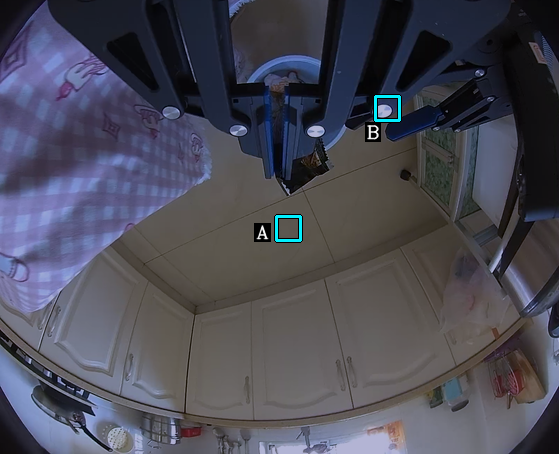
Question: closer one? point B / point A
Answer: point B

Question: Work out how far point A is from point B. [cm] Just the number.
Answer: 90.3

